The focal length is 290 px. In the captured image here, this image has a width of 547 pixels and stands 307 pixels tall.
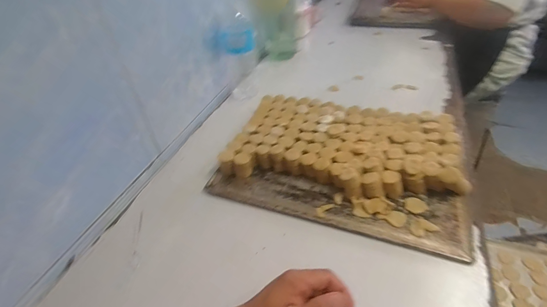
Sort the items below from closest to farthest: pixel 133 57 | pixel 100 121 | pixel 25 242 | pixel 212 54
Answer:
pixel 25 242, pixel 100 121, pixel 133 57, pixel 212 54

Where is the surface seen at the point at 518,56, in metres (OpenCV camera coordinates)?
(0.936, -0.371, 1.094)

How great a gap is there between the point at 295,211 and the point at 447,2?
1008mm

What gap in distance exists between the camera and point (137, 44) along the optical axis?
0.511 m

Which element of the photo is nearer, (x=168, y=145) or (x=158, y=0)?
(x=158, y=0)

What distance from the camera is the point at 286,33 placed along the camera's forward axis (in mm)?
1025

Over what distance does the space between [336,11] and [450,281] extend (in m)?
1.267

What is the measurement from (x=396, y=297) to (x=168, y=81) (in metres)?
0.565

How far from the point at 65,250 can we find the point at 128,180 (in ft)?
0.491

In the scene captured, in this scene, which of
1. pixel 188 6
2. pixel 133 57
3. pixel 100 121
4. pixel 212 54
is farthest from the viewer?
pixel 212 54

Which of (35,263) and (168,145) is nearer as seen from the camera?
(35,263)

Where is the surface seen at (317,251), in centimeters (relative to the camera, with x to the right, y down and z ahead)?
(6.7, 15.2, 44.3)

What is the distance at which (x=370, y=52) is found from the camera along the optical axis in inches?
37.63

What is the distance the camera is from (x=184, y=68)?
2.112 ft

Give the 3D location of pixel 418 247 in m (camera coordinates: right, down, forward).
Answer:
(0.219, 0.142, 0.434)

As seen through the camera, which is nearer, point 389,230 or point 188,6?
point 389,230

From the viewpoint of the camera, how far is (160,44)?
22.26 inches

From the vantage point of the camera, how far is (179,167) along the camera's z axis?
0.623 meters

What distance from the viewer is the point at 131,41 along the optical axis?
49.6cm

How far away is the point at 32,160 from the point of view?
365mm

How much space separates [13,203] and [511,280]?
0.832 m

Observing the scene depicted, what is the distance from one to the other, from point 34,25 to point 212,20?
1.409 feet

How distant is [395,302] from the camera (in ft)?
1.259
